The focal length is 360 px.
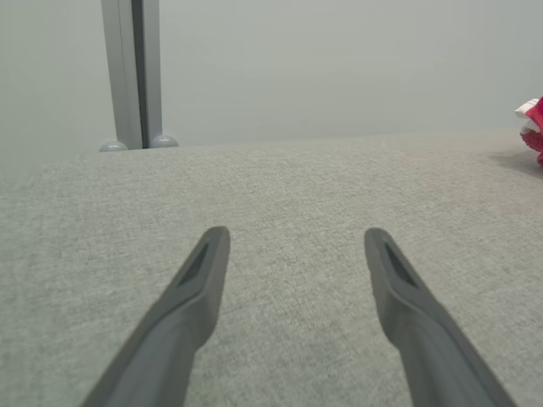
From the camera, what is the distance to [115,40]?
1.488 feet

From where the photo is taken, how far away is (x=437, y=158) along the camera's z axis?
28.7 centimetres

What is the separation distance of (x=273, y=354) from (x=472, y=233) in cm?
13.7

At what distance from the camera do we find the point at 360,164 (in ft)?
0.851

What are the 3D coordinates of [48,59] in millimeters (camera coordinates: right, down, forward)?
(-260, -169, 435)

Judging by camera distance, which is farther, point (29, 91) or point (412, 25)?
point (412, 25)

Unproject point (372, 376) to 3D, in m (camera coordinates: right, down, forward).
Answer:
(0.033, 0.057, 0.112)

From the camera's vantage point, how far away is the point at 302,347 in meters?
0.120

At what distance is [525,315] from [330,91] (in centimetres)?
53.2

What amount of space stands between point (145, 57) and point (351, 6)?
1.032ft

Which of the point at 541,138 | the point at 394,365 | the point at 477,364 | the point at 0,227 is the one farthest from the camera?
the point at 541,138

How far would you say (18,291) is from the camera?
13.2 cm

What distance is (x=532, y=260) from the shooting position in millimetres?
173

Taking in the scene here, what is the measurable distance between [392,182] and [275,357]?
157mm

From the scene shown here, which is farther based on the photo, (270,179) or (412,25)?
(412,25)

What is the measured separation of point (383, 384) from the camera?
0.110m

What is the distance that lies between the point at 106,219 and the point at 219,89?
0.413m

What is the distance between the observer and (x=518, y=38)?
704 mm

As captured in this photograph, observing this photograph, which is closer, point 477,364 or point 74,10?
point 477,364

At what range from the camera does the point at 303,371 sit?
0.112m

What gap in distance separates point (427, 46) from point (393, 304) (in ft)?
2.257

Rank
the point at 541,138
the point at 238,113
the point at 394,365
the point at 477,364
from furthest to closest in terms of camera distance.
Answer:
1. the point at 238,113
2. the point at 541,138
3. the point at 394,365
4. the point at 477,364

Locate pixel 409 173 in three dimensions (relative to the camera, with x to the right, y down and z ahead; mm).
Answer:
(100, -22, 251)
